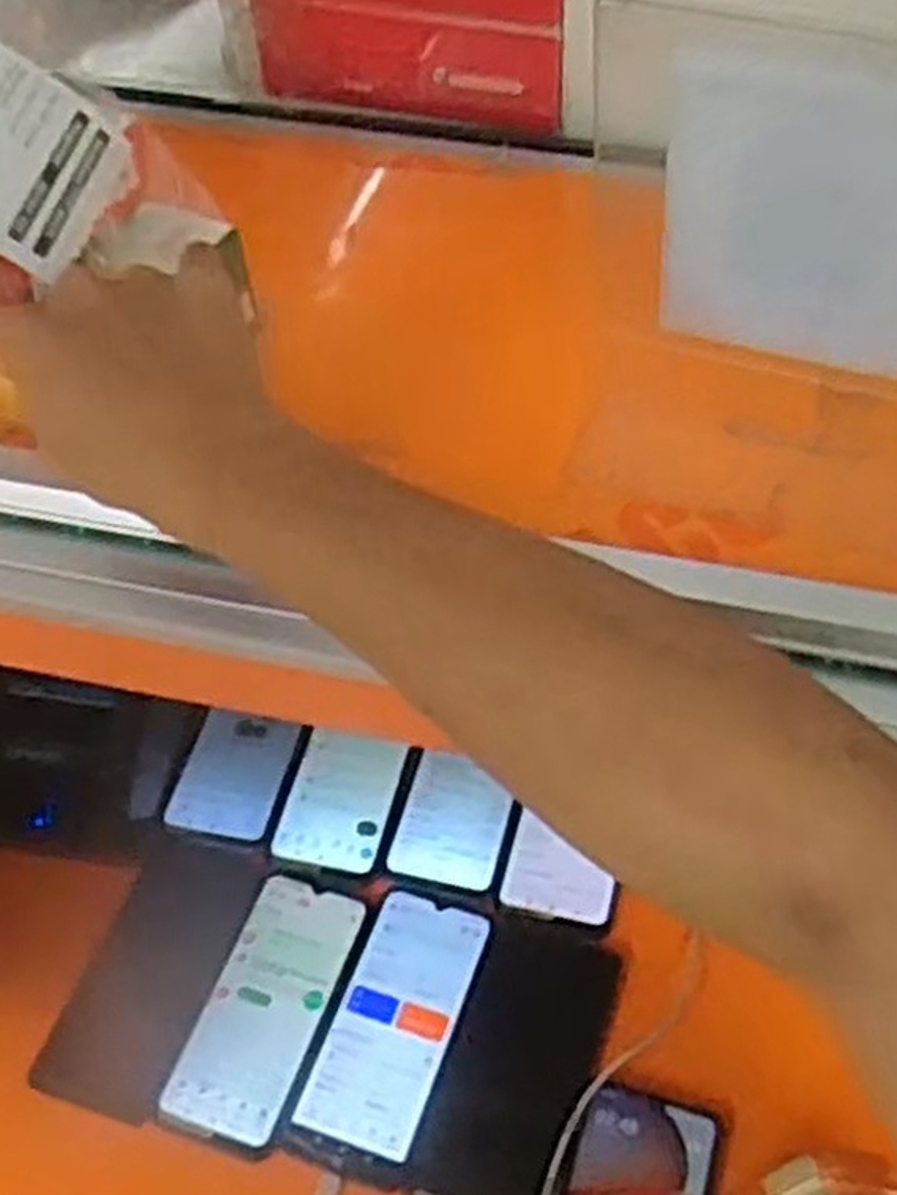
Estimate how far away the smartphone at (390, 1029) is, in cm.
72.9
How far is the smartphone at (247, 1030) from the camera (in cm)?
73.6
